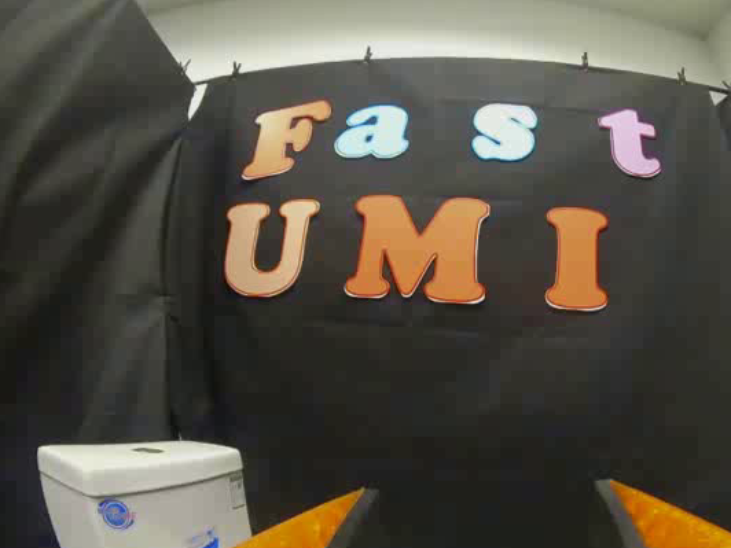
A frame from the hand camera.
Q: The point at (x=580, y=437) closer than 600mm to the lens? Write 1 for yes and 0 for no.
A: 0
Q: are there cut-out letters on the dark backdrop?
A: yes, there are
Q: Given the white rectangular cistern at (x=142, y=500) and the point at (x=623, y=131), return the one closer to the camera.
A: The closer one is the white rectangular cistern at (x=142, y=500).
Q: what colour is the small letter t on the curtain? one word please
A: purple
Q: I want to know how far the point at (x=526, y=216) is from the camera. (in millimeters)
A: Estimated at 1215mm.
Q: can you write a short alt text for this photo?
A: a gripper's view of a white toilet tank in front of a black curtain with colourful letters spelling fast umi.
